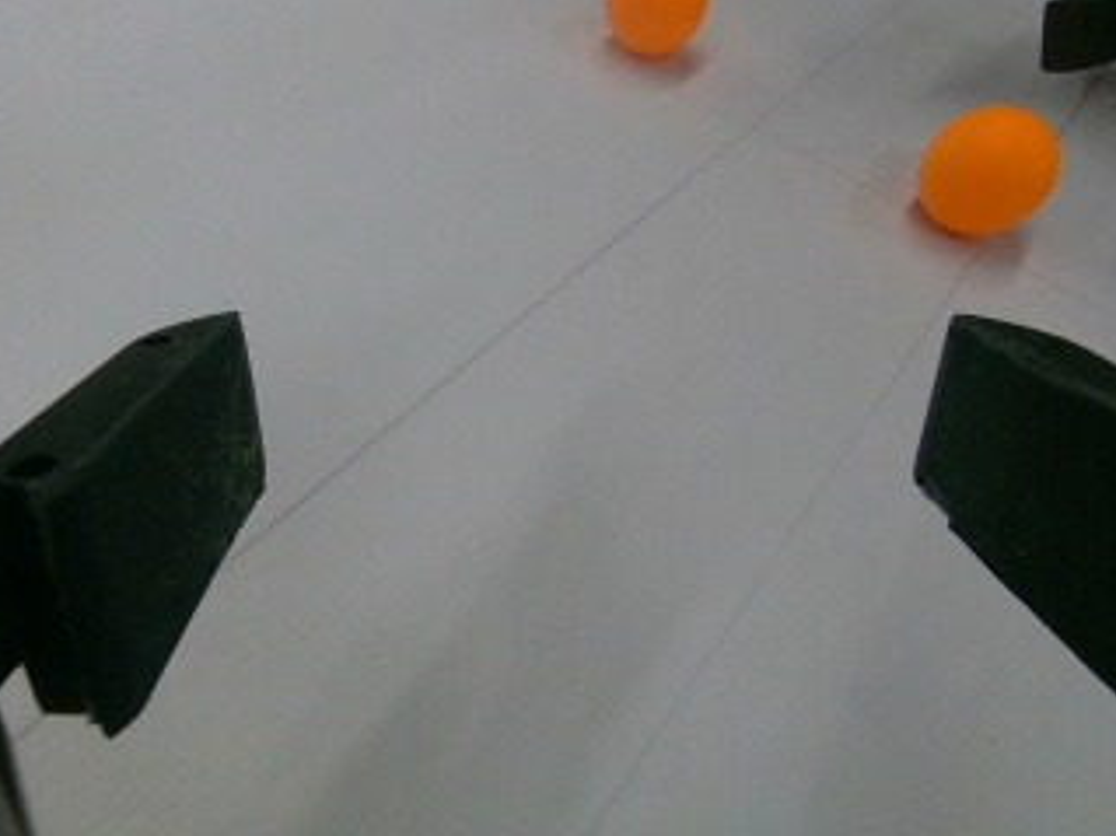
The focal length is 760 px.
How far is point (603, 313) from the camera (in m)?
0.220
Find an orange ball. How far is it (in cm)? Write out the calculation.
Pixel: (991, 159)
Edges: (990, 106), (990, 232)
Size in pixels = 232 - 106 = 126 px
Actual size ≈ 3.9 cm
Depth = focal length × actual size / size in pixels = 760 × 3.9 / 126 = 23.5 cm
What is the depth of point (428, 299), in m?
0.215
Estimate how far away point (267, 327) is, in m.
0.202
